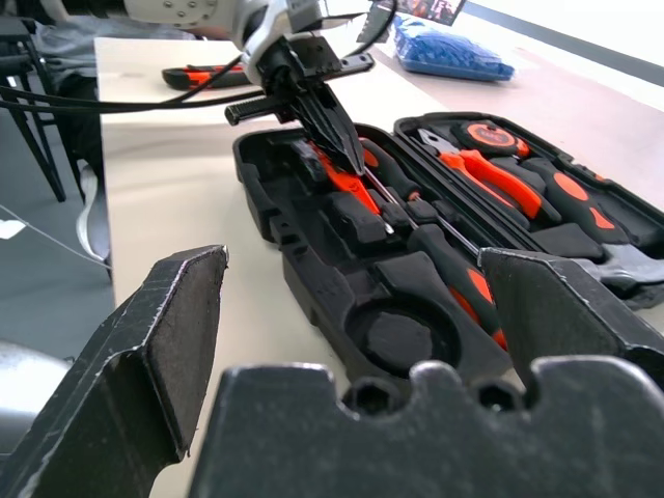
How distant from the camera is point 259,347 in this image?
0.21 metres

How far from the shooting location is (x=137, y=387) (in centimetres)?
6.0

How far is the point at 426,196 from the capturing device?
0.992 ft

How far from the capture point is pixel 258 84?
315mm

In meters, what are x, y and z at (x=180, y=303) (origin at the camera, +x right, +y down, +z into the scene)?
(-0.025, 0.010, 0.070)

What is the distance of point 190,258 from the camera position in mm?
81

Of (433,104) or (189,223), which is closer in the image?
(189,223)

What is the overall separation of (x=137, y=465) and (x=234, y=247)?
0.689 ft

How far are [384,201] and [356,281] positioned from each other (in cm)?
7.9

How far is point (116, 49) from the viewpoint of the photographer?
1.703ft

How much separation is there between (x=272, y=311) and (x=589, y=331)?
0.18 m

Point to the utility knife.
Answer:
[202, 76]

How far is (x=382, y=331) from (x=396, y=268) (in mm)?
43

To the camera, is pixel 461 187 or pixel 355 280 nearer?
pixel 355 280

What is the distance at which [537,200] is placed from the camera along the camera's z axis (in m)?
0.30

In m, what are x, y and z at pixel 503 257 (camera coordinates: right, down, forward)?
(0.039, 0.002, 0.091)

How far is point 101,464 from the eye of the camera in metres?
0.06

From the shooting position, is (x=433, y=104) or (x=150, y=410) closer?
(x=150, y=410)
